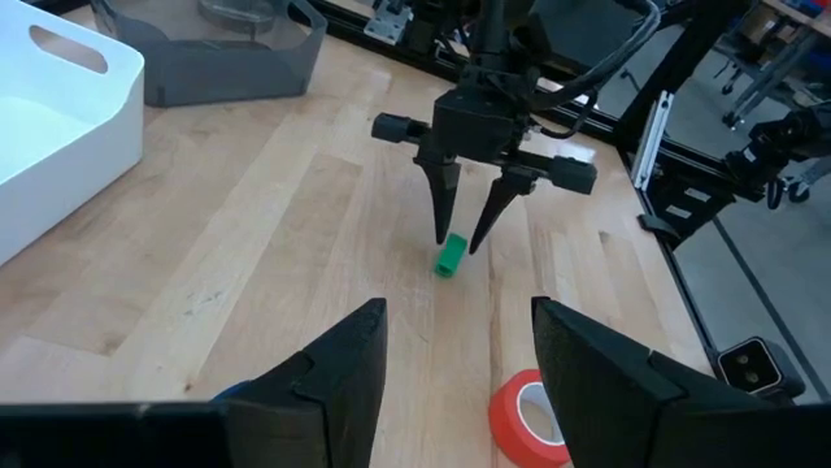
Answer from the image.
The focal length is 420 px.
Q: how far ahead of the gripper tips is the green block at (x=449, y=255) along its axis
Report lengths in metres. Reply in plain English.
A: Depth-wise, along the approach, the green block at (x=449, y=255) lies in front of the fingers by 0.235 metres.
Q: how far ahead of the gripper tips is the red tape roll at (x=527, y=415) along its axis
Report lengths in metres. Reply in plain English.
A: Depth-wise, along the approach, the red tape roll at (x=527, y=415) lies in front of the fingers by 0.131 metres.
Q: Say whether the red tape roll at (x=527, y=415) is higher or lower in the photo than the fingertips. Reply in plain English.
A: The red tape roll at (x=527, y=415) is lower in the photo.
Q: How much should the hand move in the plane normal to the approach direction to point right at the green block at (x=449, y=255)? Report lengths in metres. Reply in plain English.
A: Aligning the claw with the green block at (x=449, y=255) in the gripper's frame takes 0.015 metres right and 0.081 metres down.
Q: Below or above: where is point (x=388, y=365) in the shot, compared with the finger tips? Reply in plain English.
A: In the shot, point (x=388, y=365) is below the finger tips.
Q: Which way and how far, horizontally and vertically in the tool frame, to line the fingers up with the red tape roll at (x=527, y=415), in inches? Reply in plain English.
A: The sideways and vertical offset from the gripper's axis to the red tape roll at (x=527, y=415) is 2.5 inches right and 6.1 inches down.
